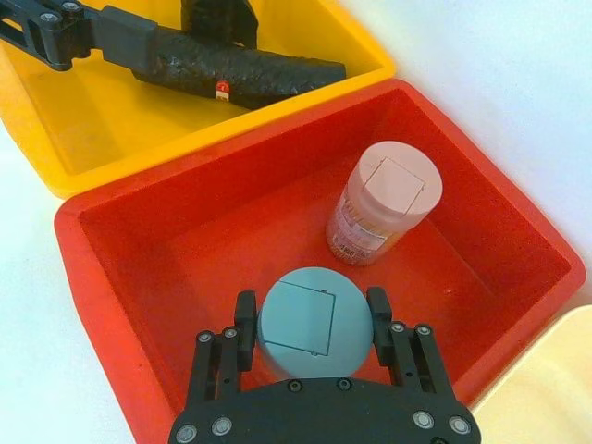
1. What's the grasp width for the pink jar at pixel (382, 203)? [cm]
4.5 centimetres.
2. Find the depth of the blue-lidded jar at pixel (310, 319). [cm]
15.3 centimetres.
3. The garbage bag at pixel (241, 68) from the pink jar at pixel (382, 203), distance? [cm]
16.5 centimetres.
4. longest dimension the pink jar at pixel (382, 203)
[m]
0.086 metres.
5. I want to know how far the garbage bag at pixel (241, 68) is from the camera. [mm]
279 millimetres.
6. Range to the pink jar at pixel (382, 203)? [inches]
7.5 inches.
